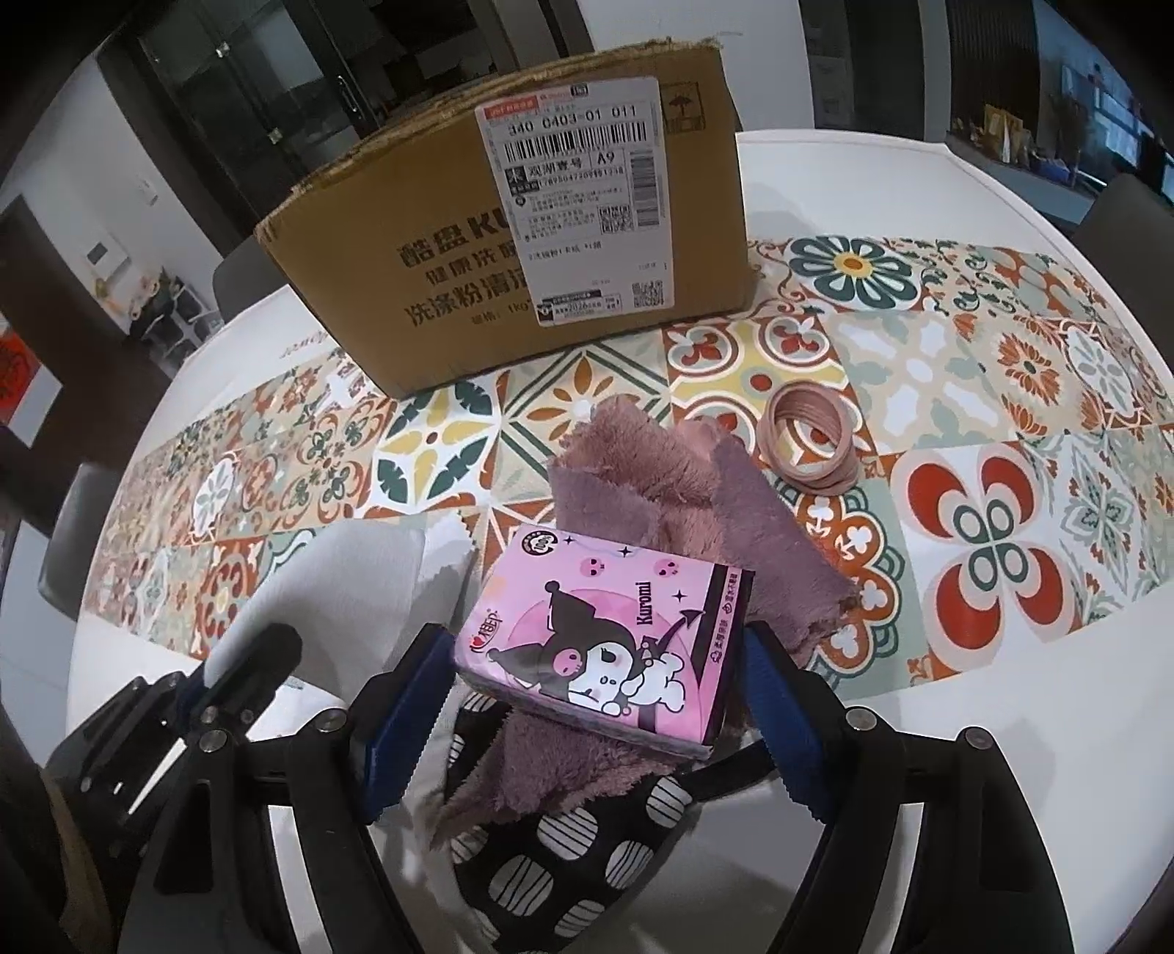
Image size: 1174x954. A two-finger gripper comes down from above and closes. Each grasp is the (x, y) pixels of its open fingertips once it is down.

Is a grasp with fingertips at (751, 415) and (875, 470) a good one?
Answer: Yes

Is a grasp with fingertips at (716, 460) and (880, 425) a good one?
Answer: Yes

